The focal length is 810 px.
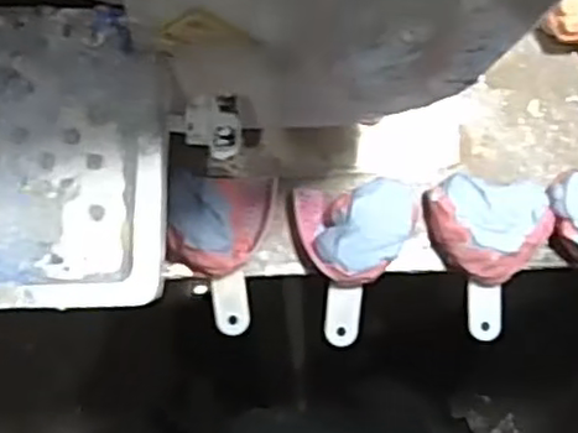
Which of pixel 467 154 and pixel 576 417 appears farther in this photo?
pixel 576 417

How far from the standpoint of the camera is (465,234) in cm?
48.2

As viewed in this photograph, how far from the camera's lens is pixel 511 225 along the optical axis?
48.1 centimetres

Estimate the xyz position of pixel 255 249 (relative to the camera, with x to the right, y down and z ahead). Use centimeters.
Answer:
(-2.0, 2.0, 49.9)

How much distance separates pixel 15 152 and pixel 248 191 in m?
0.189

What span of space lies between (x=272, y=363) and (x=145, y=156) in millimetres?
1076

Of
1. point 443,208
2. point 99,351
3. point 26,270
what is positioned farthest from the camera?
point 99,351

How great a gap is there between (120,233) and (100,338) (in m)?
1.041

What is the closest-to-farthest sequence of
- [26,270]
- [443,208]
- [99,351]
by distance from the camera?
1. [26,270]
2. [443,208]
3. [99,351]

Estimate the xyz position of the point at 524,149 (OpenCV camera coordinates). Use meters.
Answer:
(0.151, -0.043, 0.515)

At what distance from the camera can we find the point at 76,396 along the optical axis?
1317mm

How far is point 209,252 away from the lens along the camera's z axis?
0.477m

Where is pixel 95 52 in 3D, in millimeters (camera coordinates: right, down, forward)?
(-77, -66, 329)

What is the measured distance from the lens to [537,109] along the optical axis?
1.696ft

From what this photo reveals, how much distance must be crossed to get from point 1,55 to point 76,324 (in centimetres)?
103.7

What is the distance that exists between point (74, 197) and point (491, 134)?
0.946 feet

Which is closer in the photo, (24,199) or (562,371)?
(24,199)

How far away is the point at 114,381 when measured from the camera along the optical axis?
1.328 m

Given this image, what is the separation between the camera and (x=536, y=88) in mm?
517

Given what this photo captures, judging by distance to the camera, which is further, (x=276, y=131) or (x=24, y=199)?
(x=276, y=131)

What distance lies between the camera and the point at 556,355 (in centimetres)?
139.9

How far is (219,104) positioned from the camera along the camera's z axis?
33.1 centimetres

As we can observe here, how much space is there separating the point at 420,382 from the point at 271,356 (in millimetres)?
265
